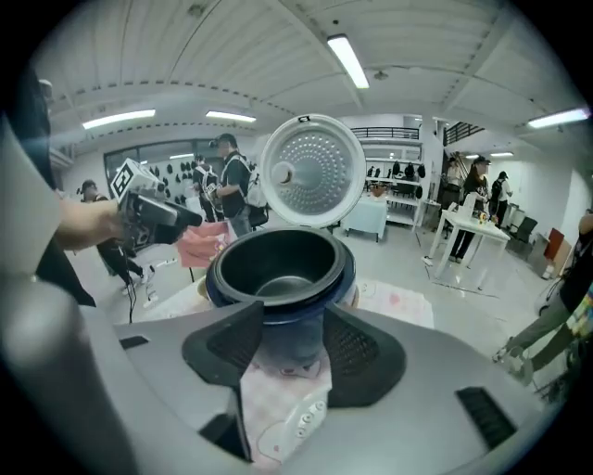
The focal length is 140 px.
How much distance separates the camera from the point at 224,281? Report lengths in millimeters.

Around 189 mm.

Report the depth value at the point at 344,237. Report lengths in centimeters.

Its depth is about 243.4 cm.

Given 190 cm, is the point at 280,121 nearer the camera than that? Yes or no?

no

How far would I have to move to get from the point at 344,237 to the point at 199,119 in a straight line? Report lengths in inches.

About 183.2 in apart.

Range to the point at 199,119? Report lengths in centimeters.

About 262.8 cm.

